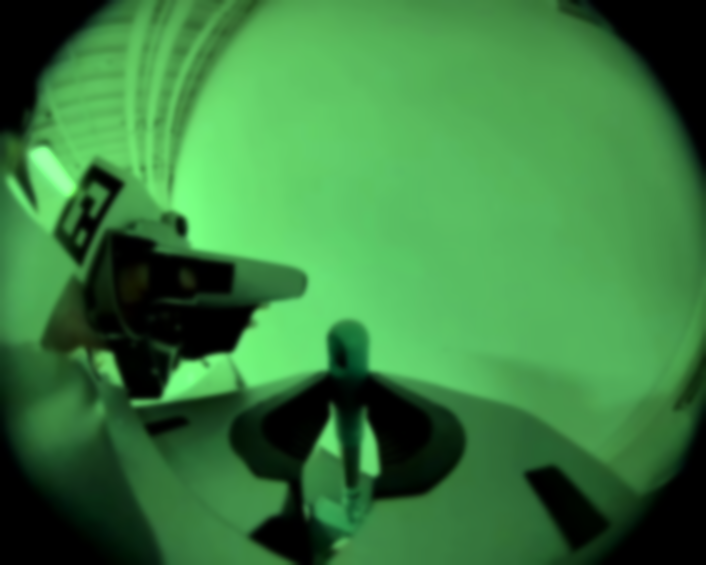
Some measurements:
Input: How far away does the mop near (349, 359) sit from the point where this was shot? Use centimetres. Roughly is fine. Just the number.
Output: 9
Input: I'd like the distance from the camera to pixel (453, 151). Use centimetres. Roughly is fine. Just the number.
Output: 14
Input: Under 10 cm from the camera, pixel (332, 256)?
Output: nope
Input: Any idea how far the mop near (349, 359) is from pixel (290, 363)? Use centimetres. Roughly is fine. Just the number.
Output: 48
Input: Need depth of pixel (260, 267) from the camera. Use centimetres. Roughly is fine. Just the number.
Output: 10
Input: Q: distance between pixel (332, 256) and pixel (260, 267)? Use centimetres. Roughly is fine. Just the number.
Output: 18
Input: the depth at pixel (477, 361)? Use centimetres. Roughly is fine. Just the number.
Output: 19
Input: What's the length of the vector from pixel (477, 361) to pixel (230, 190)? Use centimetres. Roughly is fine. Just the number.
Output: 72
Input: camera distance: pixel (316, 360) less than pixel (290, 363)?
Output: yep
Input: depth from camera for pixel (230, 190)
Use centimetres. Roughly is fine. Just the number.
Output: 41
